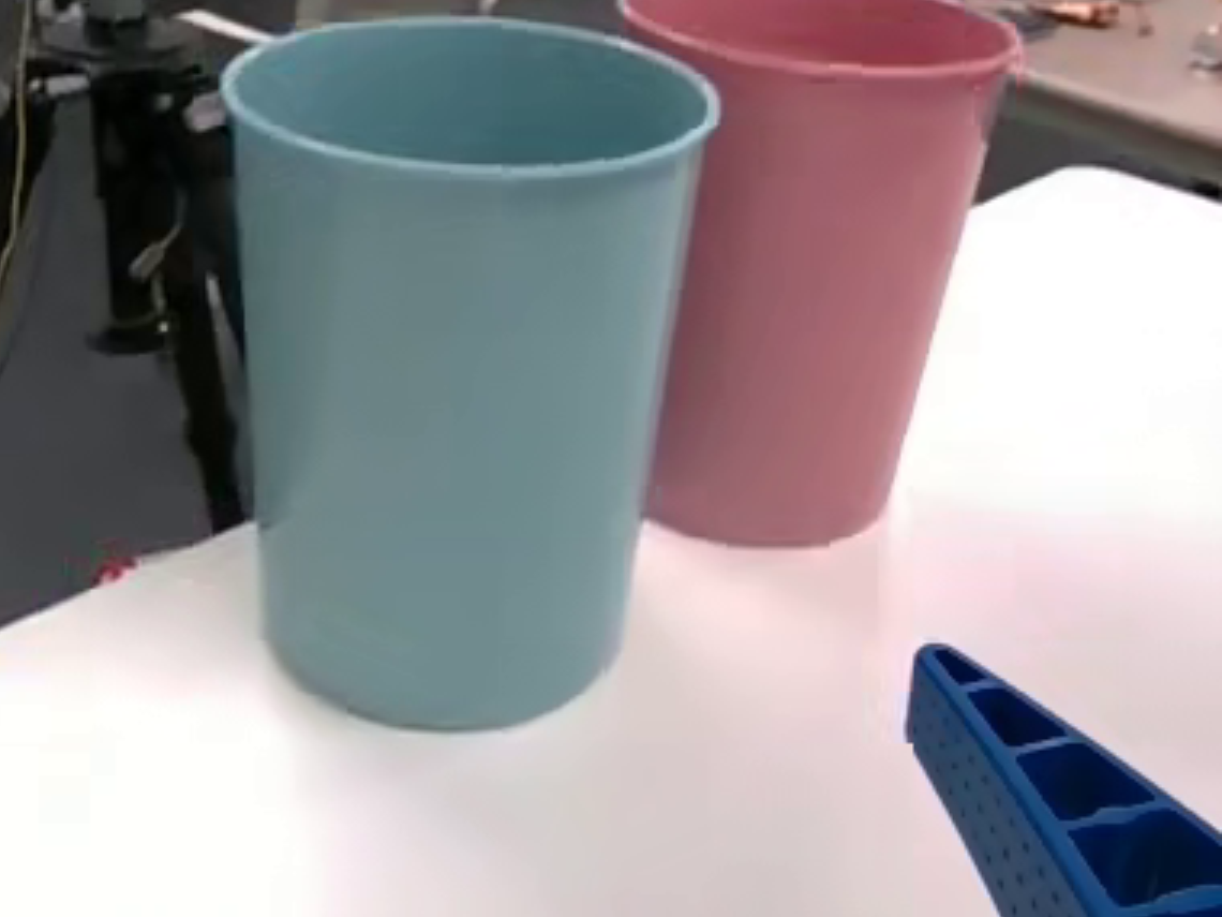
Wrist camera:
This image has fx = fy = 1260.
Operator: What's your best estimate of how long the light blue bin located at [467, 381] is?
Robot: 0.269m
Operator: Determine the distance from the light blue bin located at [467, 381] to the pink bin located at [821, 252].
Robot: 0.182m
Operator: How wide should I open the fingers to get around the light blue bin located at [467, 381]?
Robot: 0.141m
